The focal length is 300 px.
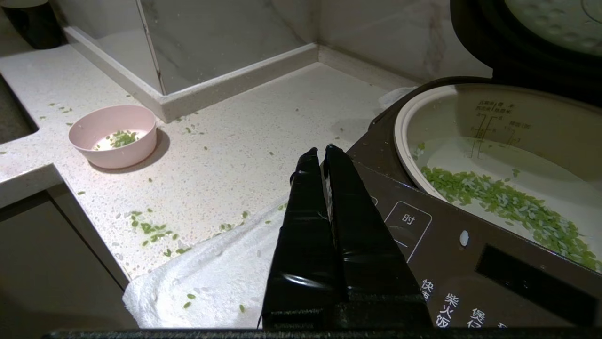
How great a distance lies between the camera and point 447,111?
328mm

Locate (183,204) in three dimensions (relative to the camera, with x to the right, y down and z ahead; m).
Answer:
(-0.162, 0.041, 0.403)

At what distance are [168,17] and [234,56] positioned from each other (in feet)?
0.475

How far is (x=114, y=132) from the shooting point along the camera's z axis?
495mm

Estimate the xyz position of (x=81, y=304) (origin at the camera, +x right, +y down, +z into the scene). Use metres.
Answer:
(-0.467, 0.273, 0.629)

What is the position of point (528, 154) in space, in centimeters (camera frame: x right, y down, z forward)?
(25.9, -2.2, 35.1)

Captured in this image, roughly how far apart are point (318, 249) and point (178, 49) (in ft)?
1.701

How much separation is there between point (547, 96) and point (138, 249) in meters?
0.476

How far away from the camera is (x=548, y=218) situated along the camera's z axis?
12.45 inches

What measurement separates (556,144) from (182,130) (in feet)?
1.708

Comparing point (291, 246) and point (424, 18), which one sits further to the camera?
point (424, 18)

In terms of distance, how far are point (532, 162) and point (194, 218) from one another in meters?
0.410

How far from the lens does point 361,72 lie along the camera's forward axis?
68.5cm

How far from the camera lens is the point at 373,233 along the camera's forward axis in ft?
0.276

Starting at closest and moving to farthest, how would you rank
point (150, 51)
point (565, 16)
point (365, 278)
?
1. point (365, 278)
2. point (565, 16)
3. point (150, 51)

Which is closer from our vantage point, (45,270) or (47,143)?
(47,143)

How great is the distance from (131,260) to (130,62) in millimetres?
387

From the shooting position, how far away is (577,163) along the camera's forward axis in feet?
1.041

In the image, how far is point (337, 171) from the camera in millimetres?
113

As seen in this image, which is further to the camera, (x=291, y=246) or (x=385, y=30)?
(x=385, y=30)

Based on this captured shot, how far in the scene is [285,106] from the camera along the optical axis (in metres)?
0.594

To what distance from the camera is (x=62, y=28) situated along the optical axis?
0.716 m

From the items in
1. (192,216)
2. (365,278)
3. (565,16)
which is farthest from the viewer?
(192,216)
